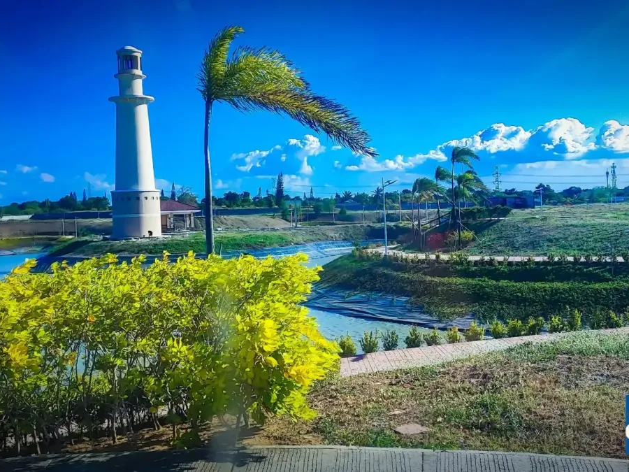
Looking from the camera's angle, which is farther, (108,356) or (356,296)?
(356,296)

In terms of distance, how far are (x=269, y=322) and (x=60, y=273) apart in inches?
81.2

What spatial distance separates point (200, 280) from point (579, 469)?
274 centimetres

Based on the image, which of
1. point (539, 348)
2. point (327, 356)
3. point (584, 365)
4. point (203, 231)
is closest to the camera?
point (327, 356)

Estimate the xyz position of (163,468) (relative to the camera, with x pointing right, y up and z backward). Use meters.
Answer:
(-0.98, -1.52, -3.94)

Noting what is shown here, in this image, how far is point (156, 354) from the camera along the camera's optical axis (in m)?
4.52

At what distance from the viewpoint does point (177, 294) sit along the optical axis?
4.41m

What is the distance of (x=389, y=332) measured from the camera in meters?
11.1

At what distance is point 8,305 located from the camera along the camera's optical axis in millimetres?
3868

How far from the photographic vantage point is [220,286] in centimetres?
404

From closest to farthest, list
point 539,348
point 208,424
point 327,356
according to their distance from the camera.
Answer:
point 327,356, point 208,424, point 539,348

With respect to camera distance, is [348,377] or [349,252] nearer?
[348,377]

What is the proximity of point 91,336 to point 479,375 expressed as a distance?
3716mm

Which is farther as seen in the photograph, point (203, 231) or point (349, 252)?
point (349, 252)

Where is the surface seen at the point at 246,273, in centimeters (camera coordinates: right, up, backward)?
(-49, -27, -435)

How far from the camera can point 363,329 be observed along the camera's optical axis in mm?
16122

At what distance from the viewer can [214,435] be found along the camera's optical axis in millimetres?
4575

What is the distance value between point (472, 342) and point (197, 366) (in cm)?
702

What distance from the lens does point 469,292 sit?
65.1 ft

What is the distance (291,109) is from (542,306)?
13.4 m

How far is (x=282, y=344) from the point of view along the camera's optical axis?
149 inches

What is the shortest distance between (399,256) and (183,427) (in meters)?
20.5

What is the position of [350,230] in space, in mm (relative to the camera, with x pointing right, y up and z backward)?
(1821, 281, -30335)
